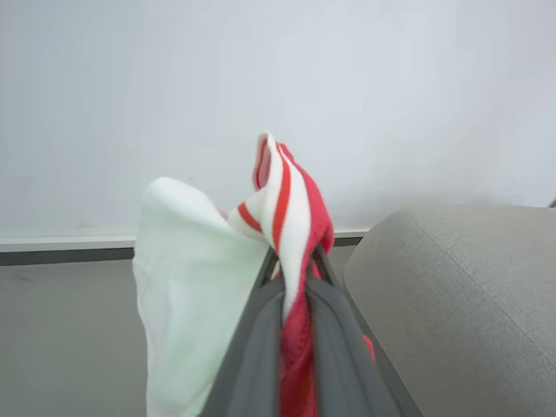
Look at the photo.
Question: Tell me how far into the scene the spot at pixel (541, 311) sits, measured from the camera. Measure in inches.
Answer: 14.5

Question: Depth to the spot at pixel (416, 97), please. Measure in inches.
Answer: 25.8

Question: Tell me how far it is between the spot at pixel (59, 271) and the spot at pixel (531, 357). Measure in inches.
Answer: 32.8

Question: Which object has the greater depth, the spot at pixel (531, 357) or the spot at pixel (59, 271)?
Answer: spot at pixel (59, 271)

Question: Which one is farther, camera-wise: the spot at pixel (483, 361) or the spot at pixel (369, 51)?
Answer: spot at pixel (369, 51)

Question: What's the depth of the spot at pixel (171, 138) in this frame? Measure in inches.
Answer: 20.9

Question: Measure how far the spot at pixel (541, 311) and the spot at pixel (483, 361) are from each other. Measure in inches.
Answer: 4.4

